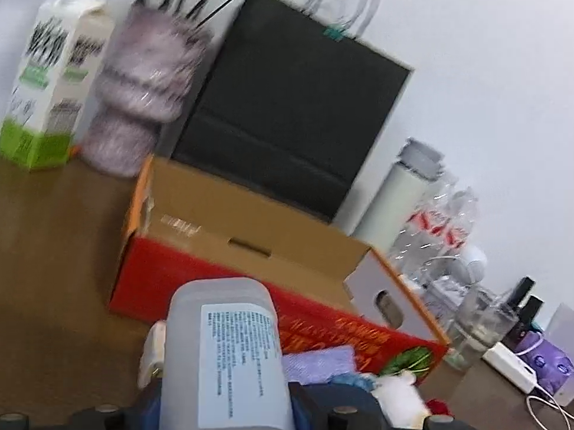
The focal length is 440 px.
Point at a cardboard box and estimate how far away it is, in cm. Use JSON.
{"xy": [192, 224], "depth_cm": 53.8}
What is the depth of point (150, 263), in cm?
31.7
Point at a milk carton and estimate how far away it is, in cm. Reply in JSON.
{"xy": [71, 35], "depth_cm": 40.2}
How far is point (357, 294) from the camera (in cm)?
57.2
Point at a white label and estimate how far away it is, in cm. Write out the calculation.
Location: (240, 386)
Endpoints: (199, 367), (281, 367)
Size in pixels = 281 - 199 = 82 px
True size ≈ 2.5 cm
Distance = focal length * true size / size in pixels = 440 * 2.5 / 82 = 13.4 cm
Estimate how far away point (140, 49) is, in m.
0.495
